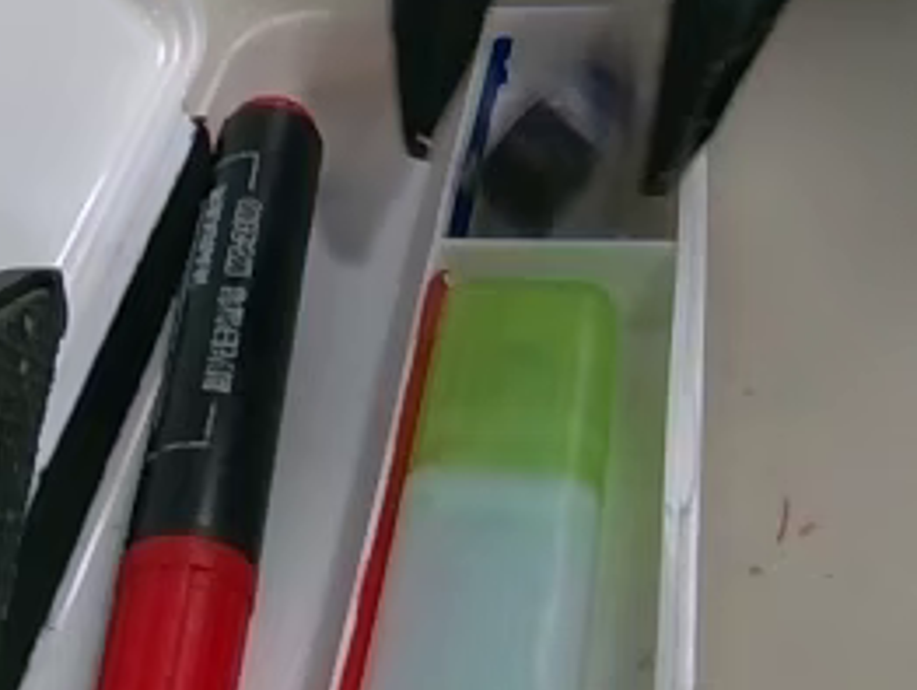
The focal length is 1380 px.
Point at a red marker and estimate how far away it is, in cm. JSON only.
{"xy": [204, 457], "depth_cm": 17.4}
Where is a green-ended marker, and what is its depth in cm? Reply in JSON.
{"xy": [495, 614], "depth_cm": 16.9}
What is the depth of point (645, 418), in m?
0.185
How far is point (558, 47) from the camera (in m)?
0.246
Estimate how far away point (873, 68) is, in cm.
23.5
